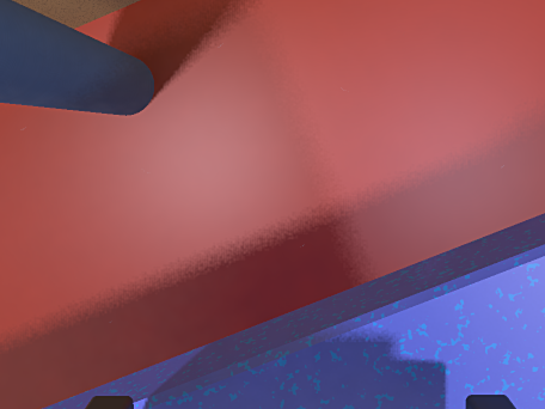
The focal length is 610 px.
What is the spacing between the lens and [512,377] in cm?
14.4

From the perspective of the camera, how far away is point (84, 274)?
962mm

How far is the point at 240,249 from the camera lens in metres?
0.947

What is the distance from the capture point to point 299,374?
14.6cm

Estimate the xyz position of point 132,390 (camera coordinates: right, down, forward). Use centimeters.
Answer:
(-3.7, 4.9, 16.1)

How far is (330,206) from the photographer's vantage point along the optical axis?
0.932 meters

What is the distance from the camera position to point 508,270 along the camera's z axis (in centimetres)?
14.1

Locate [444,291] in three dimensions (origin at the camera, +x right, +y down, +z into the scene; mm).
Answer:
(41, 21, 143)

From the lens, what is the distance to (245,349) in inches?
6.14

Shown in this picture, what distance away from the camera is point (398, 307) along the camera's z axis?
144 mm

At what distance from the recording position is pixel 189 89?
3.024ft

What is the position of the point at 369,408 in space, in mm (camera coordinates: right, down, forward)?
(24, 49, 146)
